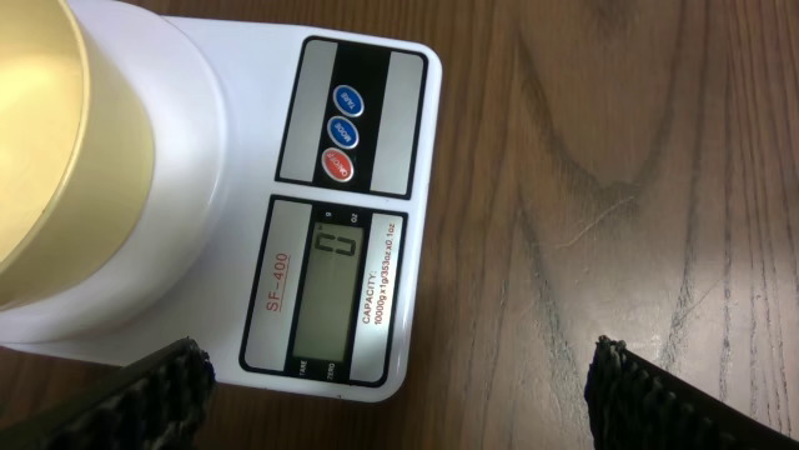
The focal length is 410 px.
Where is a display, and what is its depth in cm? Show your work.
Position in the image: (333, 255)
Edges: (317, 359), (339, 226)
Size in pixels = √((339 − 317)² + (359 − 226)²) = 135 px
Physical size ≈ 5.2 cm
Depth = focal length × physical size / size in pixels = 410 × 5.2 / 135 = 15.8 cm
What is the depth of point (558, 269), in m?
0.173
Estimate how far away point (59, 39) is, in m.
0.150
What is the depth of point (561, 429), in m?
0.160
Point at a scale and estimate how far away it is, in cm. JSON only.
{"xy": [292, 108], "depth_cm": 17.2}
